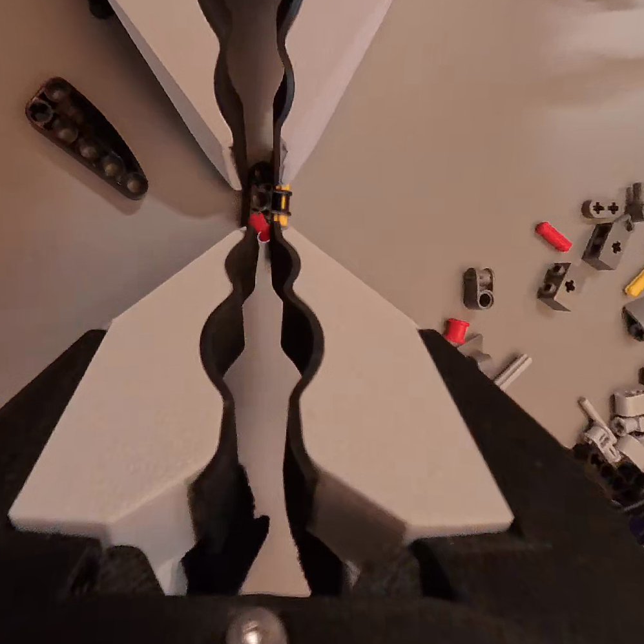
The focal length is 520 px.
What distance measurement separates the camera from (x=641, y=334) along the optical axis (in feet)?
0.744

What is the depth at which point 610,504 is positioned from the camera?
0.073 m

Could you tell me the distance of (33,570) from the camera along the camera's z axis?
0.057 metres

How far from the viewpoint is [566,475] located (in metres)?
0.076

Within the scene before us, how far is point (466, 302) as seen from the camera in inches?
7.80

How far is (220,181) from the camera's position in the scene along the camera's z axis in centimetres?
16.0

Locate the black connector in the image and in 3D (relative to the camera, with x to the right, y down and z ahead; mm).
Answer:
(261,194), at (-20, -41, 159)
